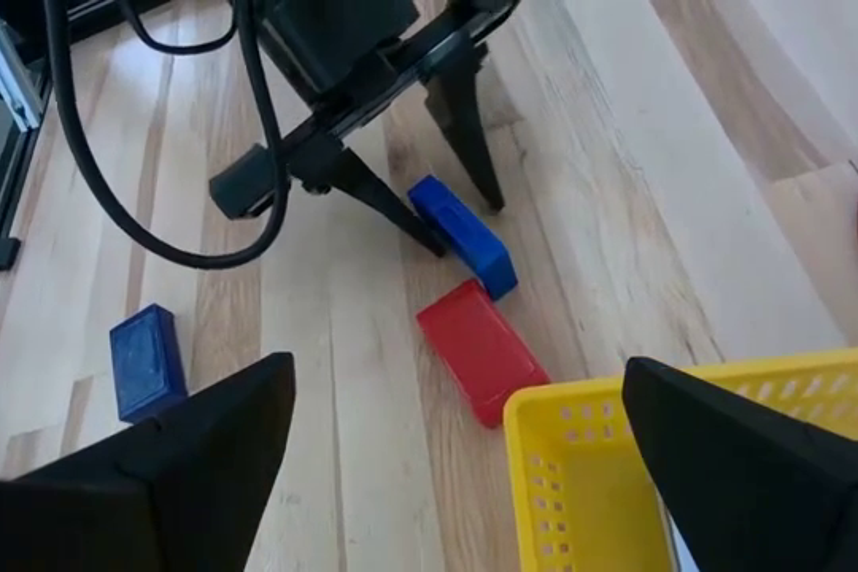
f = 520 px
Input: Tell me how much farther the gripper must advance to line up with the blue block at (479, 247). In centimeters, please.
Output: 13.3
Input: Robot: what's my move to the yellow tray at (849, 390) in my own frame, on all axes (centimeters)? Use signs: + is right and up and forward.
Output: (+12.8, -3.2, +4.6)
Input: Tell me how much farther the gripper must advance to line up with the red block at (493, 364). In centimeters, please.
Output: 10.4
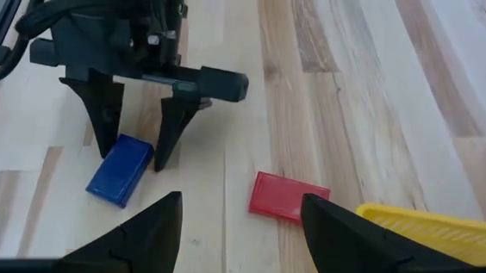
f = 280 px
Input: Tell me how much farther the gripper must advance to line up with the blue block at (117, 176). In centimeters, please.
Output: 13.3
Input: Robot: what's my move to the yellow tray at (458, 237) in my own frame, on all axes (centimeters)? Count right and up and forward as positive.
Output: (+15.6, -6.3, +6.4)
Input: Tell me how much farther the gripper must advance to line up with the red block at (278, 192). In centimeters, please.
Output: 11.5
